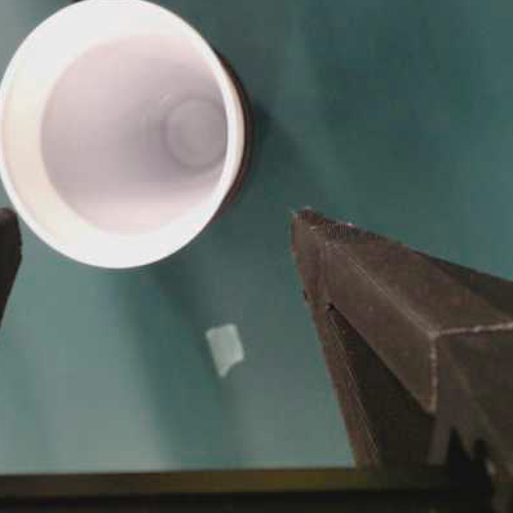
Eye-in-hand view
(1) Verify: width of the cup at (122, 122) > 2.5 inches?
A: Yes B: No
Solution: A
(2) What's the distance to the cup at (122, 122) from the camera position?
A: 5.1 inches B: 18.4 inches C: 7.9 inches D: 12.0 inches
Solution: D
